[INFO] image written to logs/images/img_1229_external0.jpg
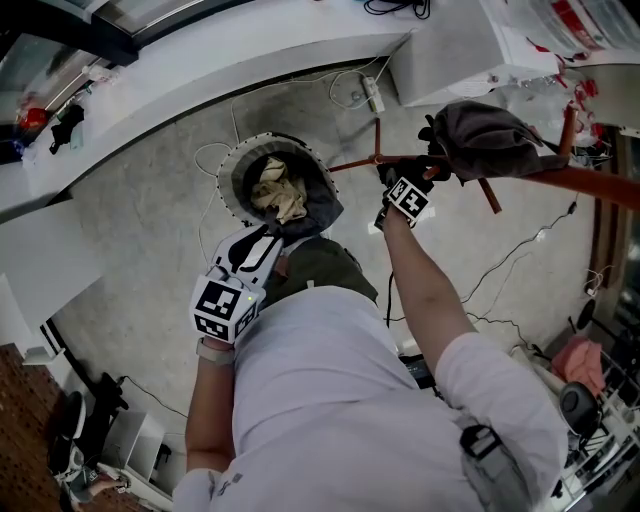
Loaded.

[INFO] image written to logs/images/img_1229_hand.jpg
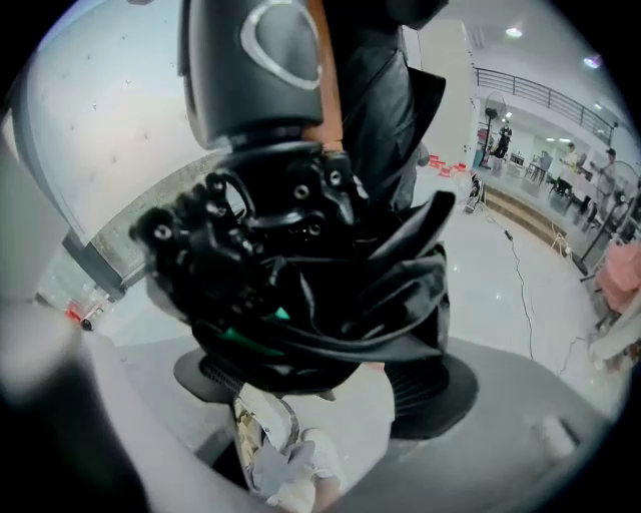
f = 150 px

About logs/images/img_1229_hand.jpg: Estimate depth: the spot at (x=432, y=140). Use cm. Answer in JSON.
{"answer_cm": 106.2}
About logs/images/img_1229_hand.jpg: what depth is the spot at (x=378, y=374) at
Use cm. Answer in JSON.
{"answer_cm": 52.8}
